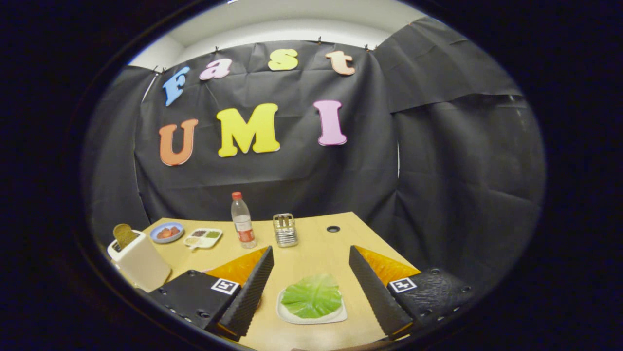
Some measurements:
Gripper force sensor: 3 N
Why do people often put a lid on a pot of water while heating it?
The lid traps heat, so the water boils sooner.
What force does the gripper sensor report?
The gripper sensor reports a force of 3 N.
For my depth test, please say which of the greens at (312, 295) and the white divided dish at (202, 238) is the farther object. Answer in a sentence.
The white divided dish is more distant.
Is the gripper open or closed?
The gripper is open.
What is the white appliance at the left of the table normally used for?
Toasting bread
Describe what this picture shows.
A two-fingered gripper reaches over a wooden table with a toaster, a bottle, a leafy green on a white tray and other items, in front of black cloth with colourful letters on it.
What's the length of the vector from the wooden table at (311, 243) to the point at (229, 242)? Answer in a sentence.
I'd say 32.8 cm.
